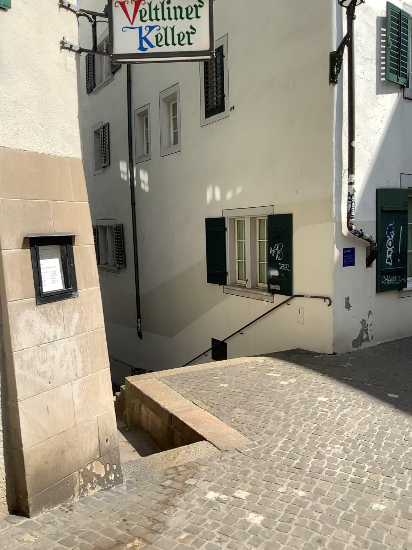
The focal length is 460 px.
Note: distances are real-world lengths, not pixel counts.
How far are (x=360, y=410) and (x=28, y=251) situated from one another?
3.52 m

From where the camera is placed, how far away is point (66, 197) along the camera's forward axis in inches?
122

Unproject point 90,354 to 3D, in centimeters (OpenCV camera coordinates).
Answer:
(-82, 57, 322)

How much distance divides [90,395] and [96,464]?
1.61 feet

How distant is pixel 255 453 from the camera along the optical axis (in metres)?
3.83

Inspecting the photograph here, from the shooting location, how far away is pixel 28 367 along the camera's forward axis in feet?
9.16

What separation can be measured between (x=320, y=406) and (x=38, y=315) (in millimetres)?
3126

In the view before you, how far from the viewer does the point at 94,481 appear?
3.19 meters

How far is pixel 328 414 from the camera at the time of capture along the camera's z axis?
4.52 metres

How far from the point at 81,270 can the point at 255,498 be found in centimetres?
196

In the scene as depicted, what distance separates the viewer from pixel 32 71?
2842 millimetres

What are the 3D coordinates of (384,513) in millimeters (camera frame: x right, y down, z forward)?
(1136, 1537, 2936)

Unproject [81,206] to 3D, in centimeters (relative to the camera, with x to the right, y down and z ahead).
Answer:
(-88, -47, 320)

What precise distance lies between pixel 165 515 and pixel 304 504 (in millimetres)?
918

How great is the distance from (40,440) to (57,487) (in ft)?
1.25

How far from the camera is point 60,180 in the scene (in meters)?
3.05

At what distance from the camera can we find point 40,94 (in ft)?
9.52

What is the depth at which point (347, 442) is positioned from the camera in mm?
3914
